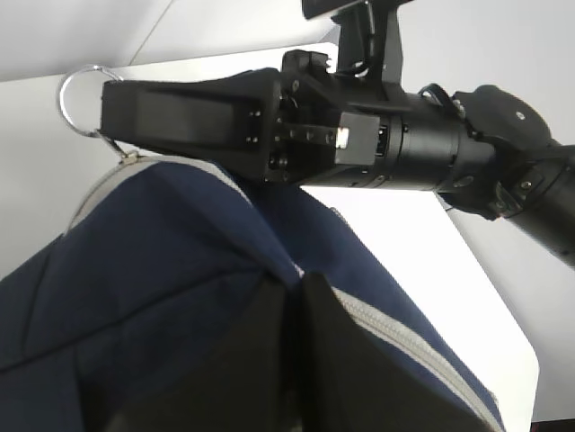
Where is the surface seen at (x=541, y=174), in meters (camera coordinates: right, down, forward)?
(0.128, -0.013, 0.225)

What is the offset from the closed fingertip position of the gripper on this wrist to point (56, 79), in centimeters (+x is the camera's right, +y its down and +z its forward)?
(-20.4, -13.8, 26.9)

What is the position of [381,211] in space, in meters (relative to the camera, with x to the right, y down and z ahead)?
(0.122, 0.014, 0.570)

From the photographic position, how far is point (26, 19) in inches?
12.73

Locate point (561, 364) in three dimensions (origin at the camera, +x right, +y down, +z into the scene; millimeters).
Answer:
(412, 244, 668)

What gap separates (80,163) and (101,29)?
0.398ft

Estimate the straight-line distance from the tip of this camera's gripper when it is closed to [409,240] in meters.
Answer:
0.488

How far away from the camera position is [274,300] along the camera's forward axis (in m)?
0.099

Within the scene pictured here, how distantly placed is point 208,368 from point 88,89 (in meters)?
0.396

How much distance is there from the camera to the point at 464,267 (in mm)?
652

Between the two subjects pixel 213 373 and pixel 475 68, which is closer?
pixel 213 373

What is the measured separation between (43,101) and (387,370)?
38.4cm

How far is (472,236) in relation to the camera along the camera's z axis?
685mm

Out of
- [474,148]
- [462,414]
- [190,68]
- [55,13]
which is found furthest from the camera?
[190,68]

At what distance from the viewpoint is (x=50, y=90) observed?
37.9 centimetres

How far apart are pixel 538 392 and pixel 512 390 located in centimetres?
16.9

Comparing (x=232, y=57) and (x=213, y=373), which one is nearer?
(x=213, y=373)

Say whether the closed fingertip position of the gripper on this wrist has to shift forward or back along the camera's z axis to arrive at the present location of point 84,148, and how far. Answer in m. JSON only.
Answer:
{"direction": "forward", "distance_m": 0.249}

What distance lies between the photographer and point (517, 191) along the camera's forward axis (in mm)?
232

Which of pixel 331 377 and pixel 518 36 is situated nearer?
pixel 331 377

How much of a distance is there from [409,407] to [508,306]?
2.353 ft

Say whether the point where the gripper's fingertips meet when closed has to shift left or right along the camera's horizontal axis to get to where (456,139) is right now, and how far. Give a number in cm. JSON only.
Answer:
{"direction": "right", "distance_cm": 8.2}

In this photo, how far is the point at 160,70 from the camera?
0.479 meters

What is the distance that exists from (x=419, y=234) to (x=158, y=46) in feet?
1.326

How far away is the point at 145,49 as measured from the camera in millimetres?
452

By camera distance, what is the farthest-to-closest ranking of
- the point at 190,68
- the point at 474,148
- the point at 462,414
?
the point at 190,68 > the point at 474,148 > the point at 462,414

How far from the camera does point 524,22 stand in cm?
57.2
